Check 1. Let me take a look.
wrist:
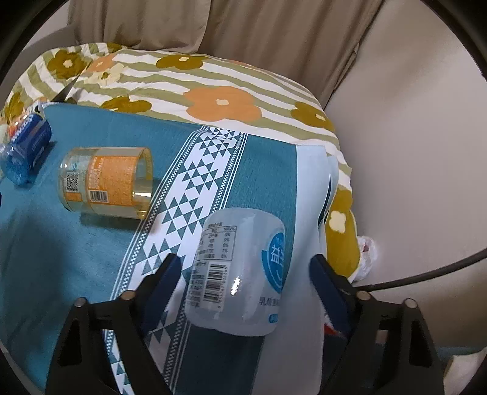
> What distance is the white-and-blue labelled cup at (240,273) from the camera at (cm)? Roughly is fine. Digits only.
9
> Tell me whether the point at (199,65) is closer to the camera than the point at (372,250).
no
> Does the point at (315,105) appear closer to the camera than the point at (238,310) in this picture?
no
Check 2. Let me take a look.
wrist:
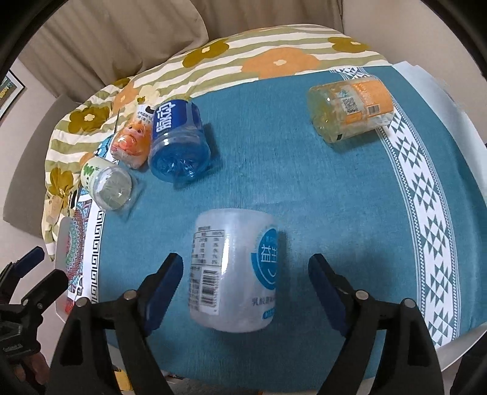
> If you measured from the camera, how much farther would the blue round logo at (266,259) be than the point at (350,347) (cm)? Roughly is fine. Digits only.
7
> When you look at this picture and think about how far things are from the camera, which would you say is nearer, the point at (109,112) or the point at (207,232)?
point at (207,232)
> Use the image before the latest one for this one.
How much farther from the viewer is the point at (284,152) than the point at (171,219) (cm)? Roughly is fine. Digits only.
9
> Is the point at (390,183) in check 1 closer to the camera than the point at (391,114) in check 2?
no
